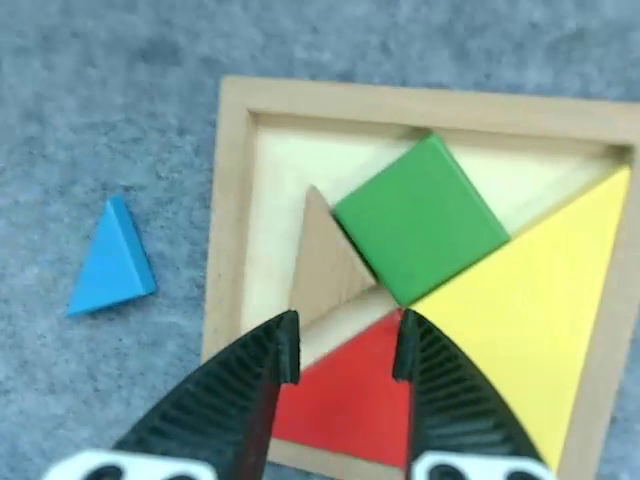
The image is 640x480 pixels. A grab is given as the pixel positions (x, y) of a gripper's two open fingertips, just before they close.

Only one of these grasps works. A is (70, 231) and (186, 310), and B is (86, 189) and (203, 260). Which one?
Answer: A

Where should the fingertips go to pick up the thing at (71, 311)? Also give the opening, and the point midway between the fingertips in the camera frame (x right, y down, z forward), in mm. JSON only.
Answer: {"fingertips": [[74, 238], [183, 303]], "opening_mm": 46, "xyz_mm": [-69, 10, 154]}

